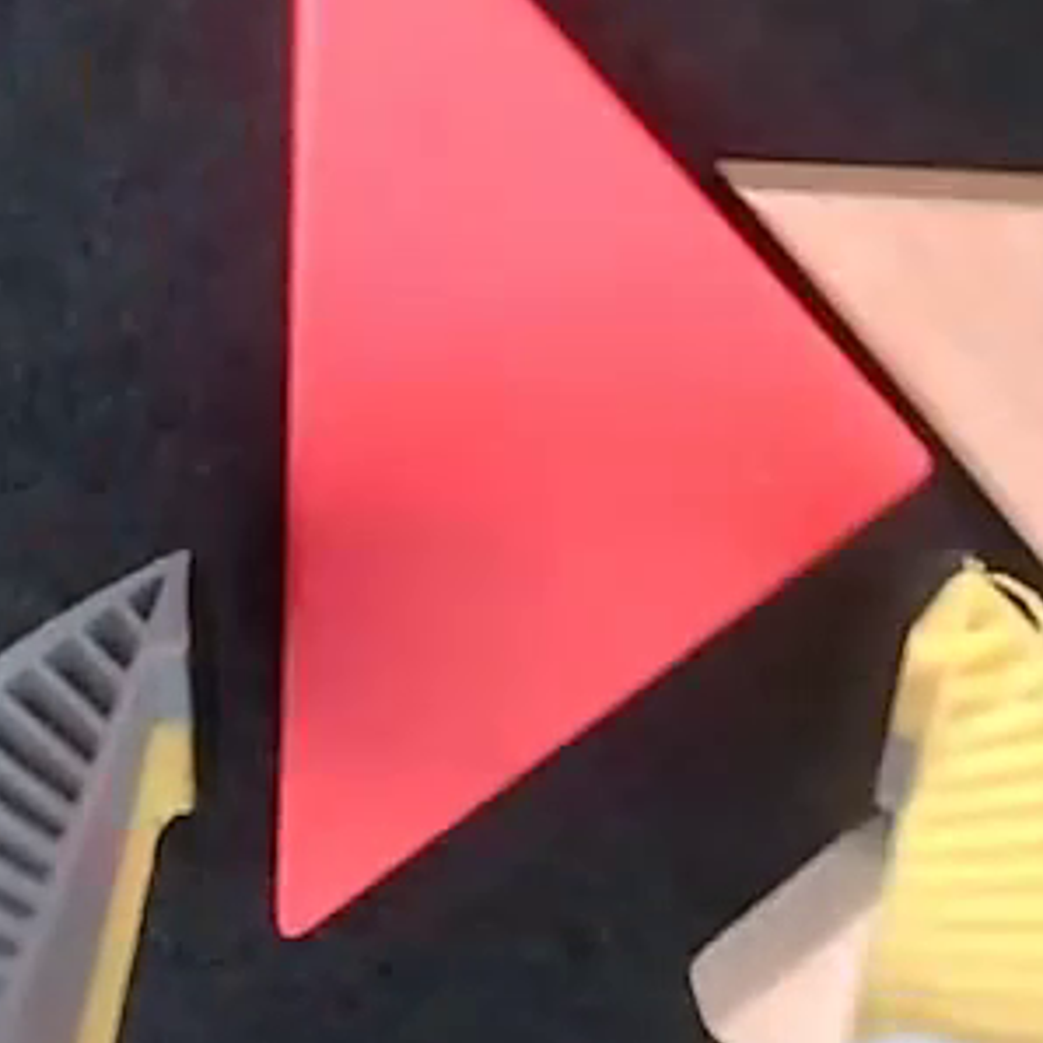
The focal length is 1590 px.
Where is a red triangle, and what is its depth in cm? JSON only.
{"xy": [572, 425], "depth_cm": 12.3}
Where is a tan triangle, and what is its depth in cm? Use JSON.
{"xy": [1023, 302], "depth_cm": 11.9}
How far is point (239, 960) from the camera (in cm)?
14.6
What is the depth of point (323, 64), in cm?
11.2
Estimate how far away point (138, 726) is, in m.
0.11
